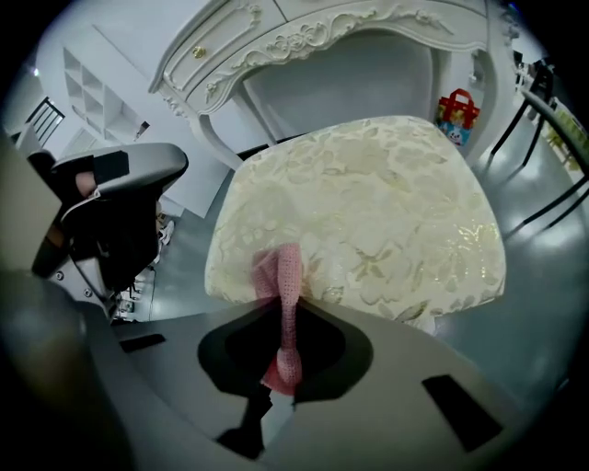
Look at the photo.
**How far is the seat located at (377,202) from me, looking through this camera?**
10.0 cm

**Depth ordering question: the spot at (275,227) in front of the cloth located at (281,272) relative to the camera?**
no

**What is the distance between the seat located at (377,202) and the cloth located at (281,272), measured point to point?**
9.5 cm

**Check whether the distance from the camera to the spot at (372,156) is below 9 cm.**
no

